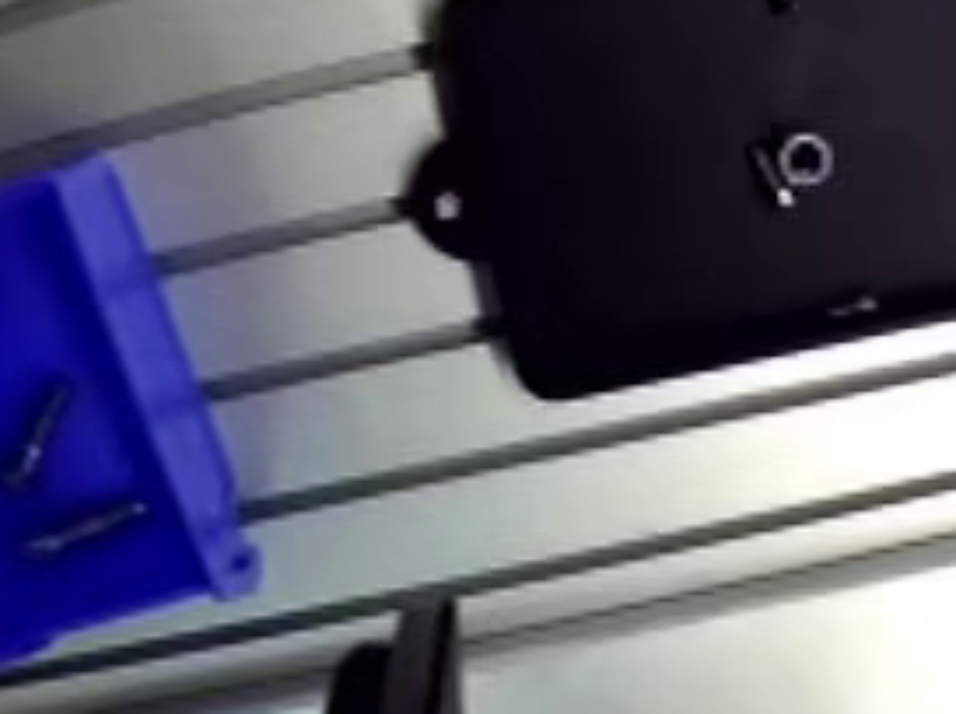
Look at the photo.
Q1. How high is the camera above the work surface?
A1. 45.7cm

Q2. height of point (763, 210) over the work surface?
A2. 0.0cm

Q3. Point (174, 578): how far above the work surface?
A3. 2.9cm

